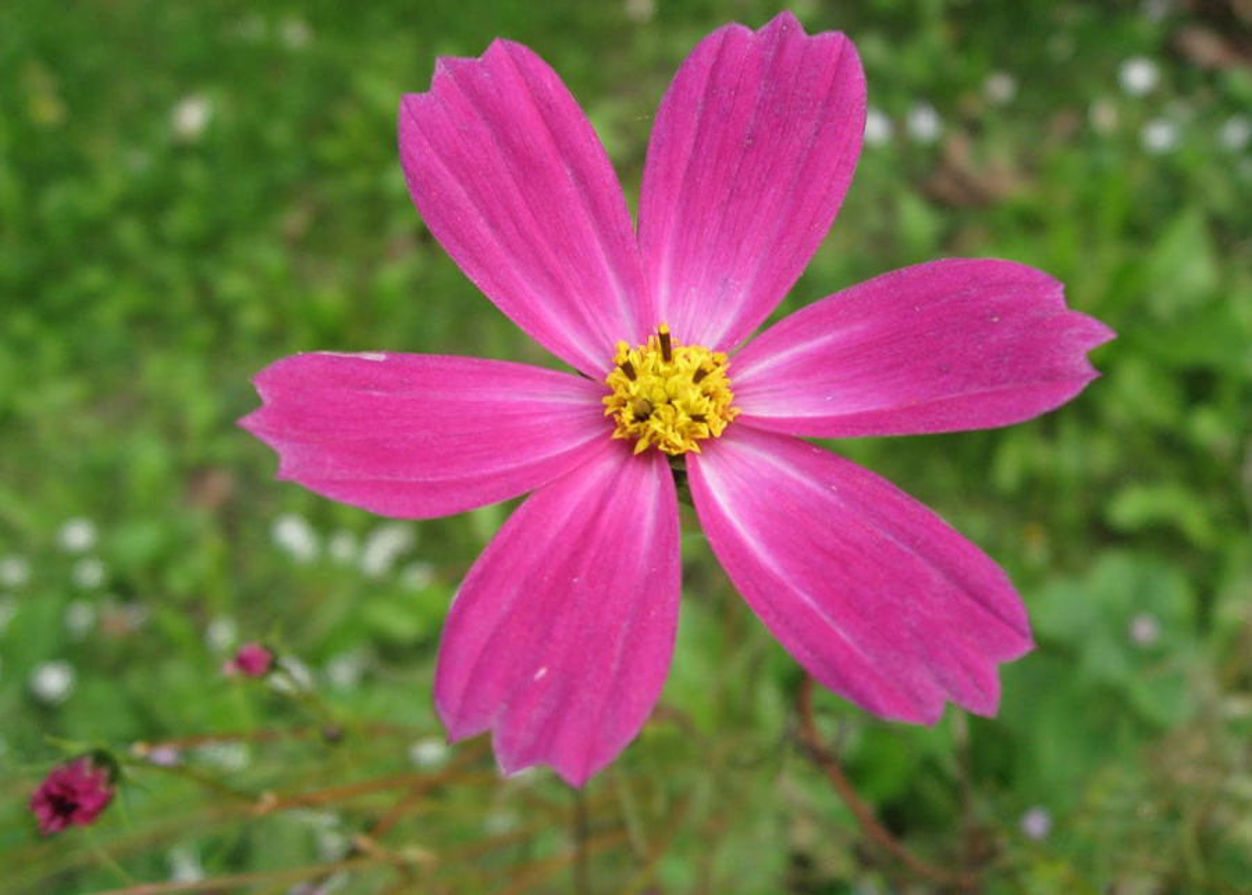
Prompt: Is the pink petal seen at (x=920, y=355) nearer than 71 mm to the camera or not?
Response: no

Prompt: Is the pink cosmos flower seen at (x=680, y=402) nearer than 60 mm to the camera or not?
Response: no

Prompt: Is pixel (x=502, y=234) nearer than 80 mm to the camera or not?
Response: no

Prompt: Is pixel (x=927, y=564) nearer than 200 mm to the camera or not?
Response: yes

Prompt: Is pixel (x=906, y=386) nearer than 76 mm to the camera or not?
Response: no

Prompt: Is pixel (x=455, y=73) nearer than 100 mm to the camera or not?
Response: no

